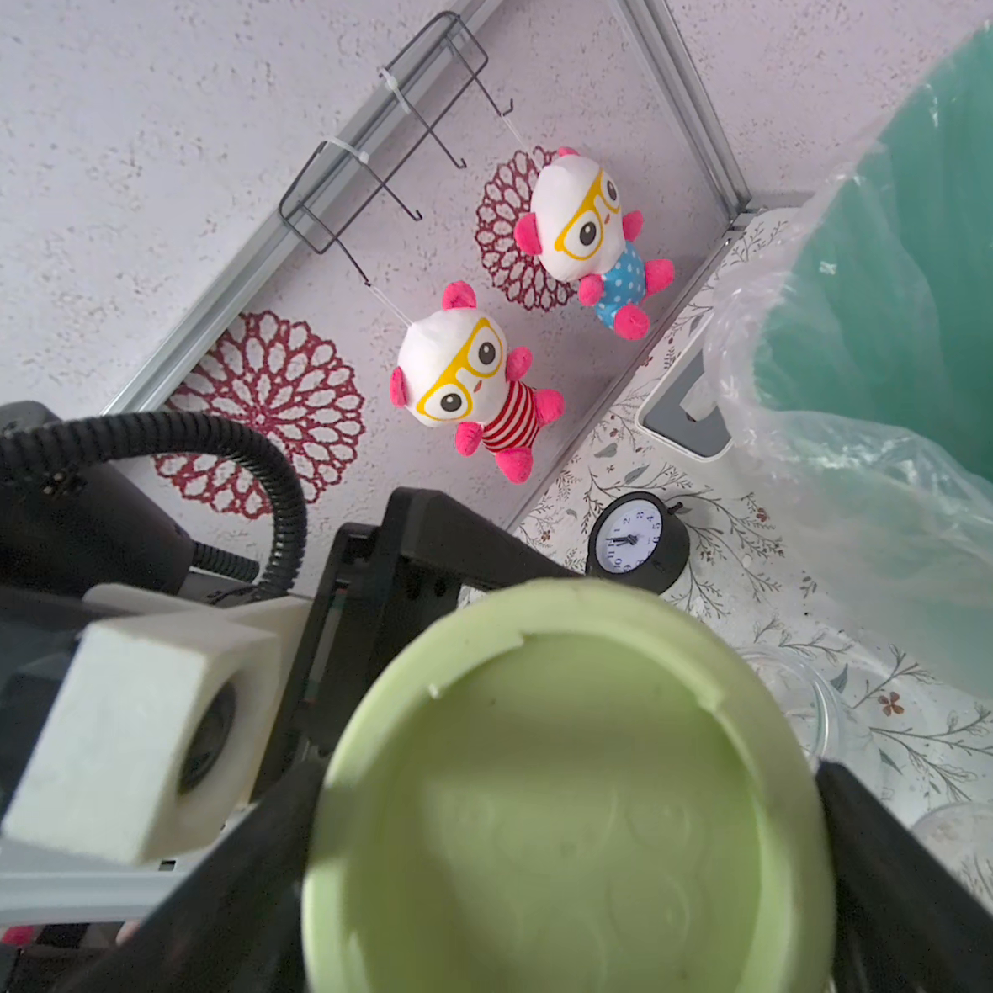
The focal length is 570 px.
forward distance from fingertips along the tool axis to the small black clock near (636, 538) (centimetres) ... 37.5
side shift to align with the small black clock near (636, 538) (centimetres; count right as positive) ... +5.6
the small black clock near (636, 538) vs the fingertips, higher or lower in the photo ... higher
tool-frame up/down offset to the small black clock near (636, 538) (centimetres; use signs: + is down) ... +18.8
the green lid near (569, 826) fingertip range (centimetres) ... 1.2
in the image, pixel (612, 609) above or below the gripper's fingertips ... above
